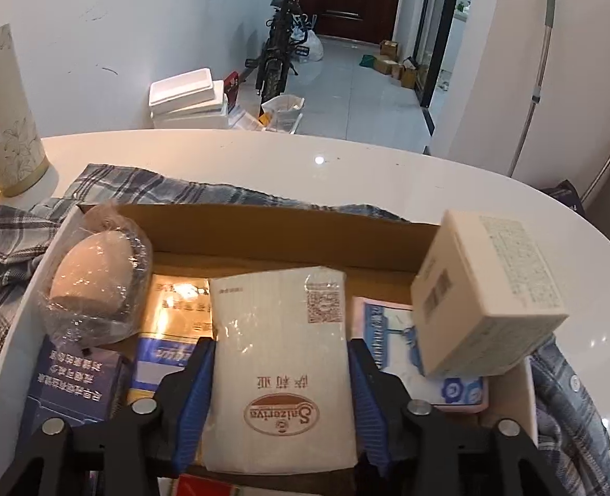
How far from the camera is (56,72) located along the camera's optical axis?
1.874ft

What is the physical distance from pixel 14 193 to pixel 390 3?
3.87 meters

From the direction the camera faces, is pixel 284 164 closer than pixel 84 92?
Yes

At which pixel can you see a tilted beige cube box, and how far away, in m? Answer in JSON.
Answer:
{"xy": [486, 301], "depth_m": 0.087}

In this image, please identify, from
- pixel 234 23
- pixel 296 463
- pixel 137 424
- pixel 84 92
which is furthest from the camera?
pixel 234 23

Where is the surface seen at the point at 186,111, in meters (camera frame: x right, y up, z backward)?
(-0.429, 0.516, -1.056)

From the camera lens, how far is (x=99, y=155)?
259 mm

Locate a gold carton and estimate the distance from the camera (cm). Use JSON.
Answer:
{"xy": [175, 312], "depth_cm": 13.5}

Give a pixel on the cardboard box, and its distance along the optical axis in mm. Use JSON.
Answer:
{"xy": [279, 228], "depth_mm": 158}

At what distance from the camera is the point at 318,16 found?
294.7cm

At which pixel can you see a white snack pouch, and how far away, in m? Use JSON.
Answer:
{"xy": [279, 357], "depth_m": 0.105}

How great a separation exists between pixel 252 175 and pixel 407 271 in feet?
0.47

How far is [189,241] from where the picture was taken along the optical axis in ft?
0.54

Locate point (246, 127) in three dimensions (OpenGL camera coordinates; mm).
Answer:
(-267, 571, -1421)

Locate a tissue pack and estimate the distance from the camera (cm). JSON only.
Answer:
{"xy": [389, 331], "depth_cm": 13.5}

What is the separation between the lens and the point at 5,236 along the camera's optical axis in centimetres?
16.0

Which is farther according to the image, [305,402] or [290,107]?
[290,107]

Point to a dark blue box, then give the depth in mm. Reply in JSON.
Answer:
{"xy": [75, 383], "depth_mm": 109}

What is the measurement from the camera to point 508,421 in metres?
0.07

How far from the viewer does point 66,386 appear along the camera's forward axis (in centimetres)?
10.7

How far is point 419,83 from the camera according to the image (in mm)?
2158

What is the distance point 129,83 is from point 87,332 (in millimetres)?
1154

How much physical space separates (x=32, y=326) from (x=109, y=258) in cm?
5.7
